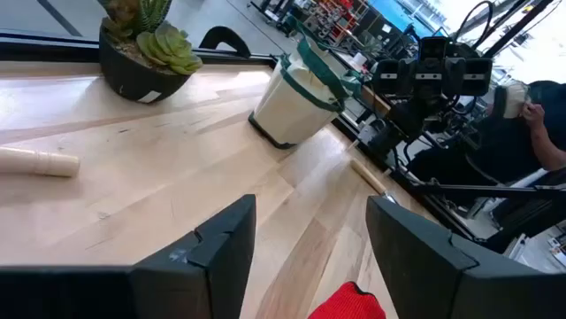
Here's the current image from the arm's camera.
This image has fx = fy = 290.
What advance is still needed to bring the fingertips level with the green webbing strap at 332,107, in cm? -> About 34.0 centimeters
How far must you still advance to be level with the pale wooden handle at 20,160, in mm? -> About 90 millimeters
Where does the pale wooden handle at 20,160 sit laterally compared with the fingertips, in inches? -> 7.7 inches left
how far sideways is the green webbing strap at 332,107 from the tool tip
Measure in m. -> 0.061 meters right
